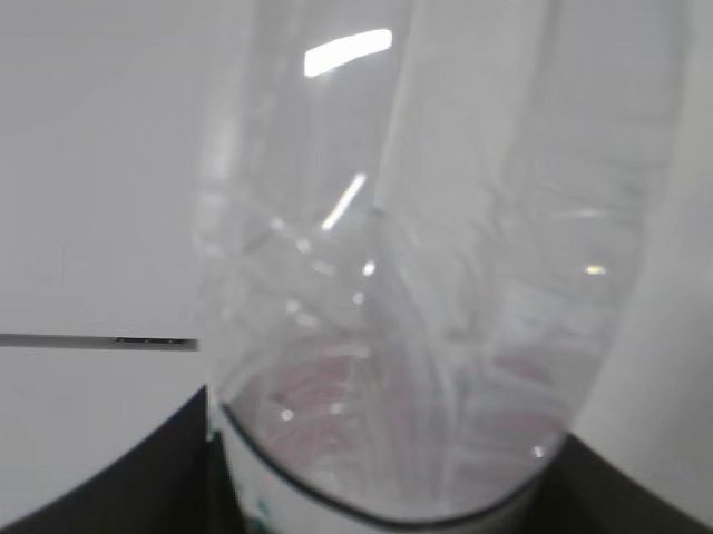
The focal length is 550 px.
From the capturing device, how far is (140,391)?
13.52 inches

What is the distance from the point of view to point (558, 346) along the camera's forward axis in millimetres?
280

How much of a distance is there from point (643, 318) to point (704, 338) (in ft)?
0.120

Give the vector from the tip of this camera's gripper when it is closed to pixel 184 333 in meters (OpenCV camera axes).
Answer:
(-0.110, 0.022, 0.225)

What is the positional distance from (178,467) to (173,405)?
11.43 inches

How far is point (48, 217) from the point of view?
0.338 m

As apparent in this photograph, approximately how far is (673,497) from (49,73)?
399 mm

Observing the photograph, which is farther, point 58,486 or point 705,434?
point 58,486

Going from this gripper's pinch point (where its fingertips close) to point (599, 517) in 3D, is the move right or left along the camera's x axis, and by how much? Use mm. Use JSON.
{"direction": "right", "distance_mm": 28}

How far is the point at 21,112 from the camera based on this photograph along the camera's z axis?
337mm

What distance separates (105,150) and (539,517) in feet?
1.094

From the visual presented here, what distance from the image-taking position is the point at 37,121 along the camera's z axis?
33.8cm

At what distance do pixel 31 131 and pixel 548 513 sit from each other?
1.181ft

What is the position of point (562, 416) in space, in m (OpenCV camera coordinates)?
(0.098, 0.081, 0.264)

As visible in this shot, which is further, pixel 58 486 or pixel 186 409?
pixel 58 486

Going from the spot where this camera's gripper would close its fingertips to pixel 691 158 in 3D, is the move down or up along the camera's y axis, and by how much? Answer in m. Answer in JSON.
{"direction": "up", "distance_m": 0.069}

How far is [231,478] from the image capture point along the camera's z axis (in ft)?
0.337

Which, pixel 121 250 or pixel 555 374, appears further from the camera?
pixel 121 250

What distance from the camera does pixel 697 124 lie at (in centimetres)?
23.0

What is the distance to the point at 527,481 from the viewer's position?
0.088 metres

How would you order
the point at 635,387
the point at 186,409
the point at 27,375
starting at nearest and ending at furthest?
the point at 186,409
the point at 635,387
the point at 27,375

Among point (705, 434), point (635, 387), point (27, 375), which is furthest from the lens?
point (27, 375)

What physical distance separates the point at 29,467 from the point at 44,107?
8.64 inches

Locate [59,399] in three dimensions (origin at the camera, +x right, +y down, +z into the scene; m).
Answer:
(-0.181, 0.092, 0.336)

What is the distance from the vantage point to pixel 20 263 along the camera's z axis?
336 mm

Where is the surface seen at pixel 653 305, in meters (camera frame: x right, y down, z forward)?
(0.134, 0.026, 0.249)

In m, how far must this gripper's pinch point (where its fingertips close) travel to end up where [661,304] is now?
0.181
